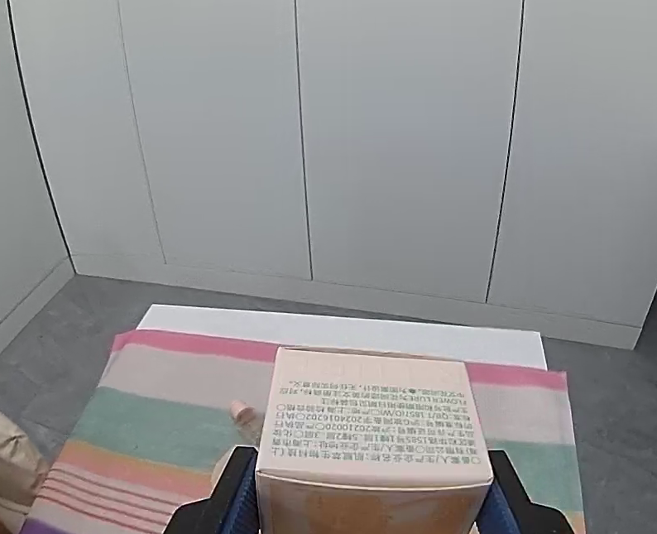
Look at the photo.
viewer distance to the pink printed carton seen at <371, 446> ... 102 millimetres.
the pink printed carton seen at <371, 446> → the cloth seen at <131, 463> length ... 475 millimetres.
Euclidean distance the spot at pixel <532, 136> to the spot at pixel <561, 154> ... 77 millimetres.
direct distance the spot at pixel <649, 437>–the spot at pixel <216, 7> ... 1410 millimetres.
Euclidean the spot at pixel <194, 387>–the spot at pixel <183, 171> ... 881 millimetres.
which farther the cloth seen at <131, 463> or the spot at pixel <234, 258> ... The spot at pixel <234, 258>.
